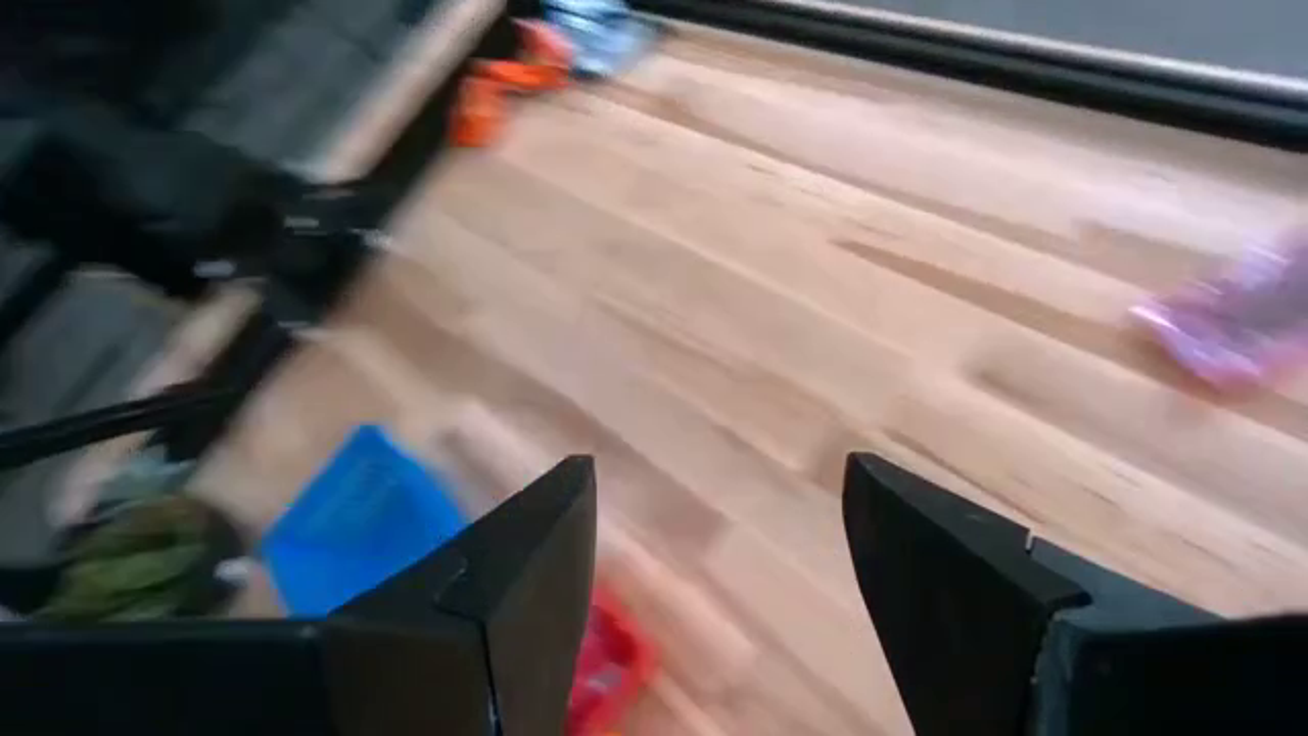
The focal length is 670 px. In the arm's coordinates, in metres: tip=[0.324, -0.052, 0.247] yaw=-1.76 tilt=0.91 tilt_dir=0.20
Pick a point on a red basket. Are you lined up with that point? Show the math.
Red basket: at (616, 657)
Where the gripper would land if it went straight down: (923, 626)
Offset right in the image ≈ -0.146 m
Offset up in the image ≈ -0.013 m
Image right, in the arm's axes = (cos(yaw), sin(yaw)) = (cos(-1.76), sin(-1.76)) = (-0.188, -0.982)
Image up, in the arm's axes = (-sin(yaw), cos(yaw)) = (0.982, -0.188)
Move = offset right × image right + offset up × image up = -0.146 × (-0.188, -0.982) + (-0.013) × (0.982, -0.188) = (0.015, 0.146) m
Target = tip + move = (0.324, -0.052) + (0.015, 0.146) = (0.339, 0.094) m
Distance to move = √(0.015² + 0.146²) = 0.147 m
Lined up (within 0.02 m)? 0.147 ≥ 0.02, so no
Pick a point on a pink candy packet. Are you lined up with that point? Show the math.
Pink candy packet: at (1229, 326)
Where the gripper would land if it went straight down: (923, 626)
Offset right in the image ≈ 0.160 m
Offset up in the image ≈ 0.129 m
Image right, in the arm's axes = (cos(yaw), sin(yaw)) = (cos(-1.76), sin(-1.76)) = (-0.188, -0.982)
Image up, in the arm's axes = (-sin(yaw), cos(yaw)) = (0.982, -0.188)
Move = offset right × image right + offset up × image up = 0.160 × (-0.188, -0.982) + 0.129 × (0.982, -0.188) = (0.097, -0.181) m
Target = tip + move = (0.324, -0.052) + (0.097, -0.181) = (0.421, -0.233) m
Distance to move = √(0.097² + (-0.181)²) = 0.205 m
Lined up (within 0.02 m)? 0.205 ≥ 0.02, so no
